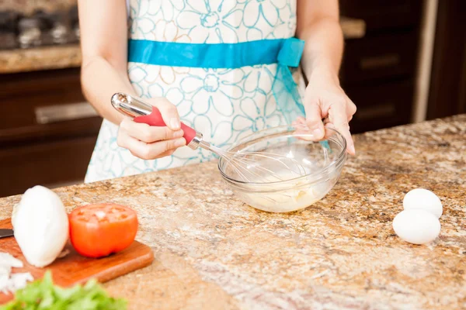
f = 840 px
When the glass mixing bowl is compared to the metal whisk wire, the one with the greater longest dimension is the metal whisk wire.
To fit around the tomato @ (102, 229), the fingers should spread 7.4 cm.
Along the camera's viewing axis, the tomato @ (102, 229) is 90.3 cm out.
